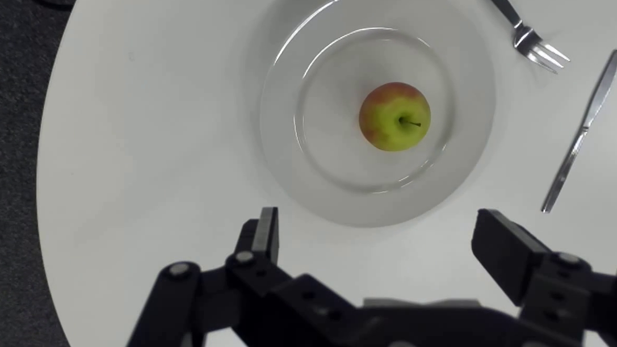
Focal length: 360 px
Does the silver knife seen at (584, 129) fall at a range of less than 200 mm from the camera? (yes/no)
No.
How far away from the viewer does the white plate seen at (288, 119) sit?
The white plate seen at (288, 119) lies at roughly 377 mm from the camera.
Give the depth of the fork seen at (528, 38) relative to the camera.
The fork seen at (528, 38) has a depth from the camera of 395 mm.
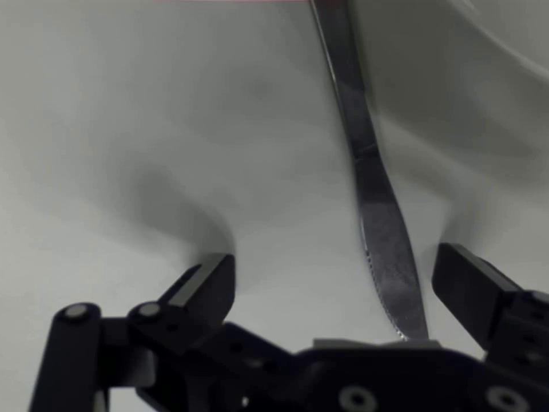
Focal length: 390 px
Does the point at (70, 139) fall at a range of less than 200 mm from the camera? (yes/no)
Yes.
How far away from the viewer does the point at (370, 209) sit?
The point at (370, 209) lies at roughly 148 mm from the camera.
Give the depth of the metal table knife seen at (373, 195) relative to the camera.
The metal table knife seen at (373, 195) has a depth from the camera of 146 mm.
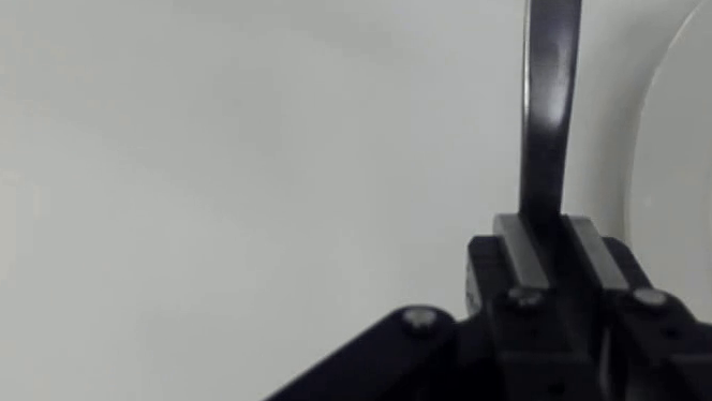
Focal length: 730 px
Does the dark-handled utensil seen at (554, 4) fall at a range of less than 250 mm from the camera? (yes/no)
Yes.
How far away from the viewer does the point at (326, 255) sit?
The point at (326, 255) lies at roughly 249 mm from the camera.
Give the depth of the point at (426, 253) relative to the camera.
The point at (426, 253) has a depth from the camera of 256 mm.
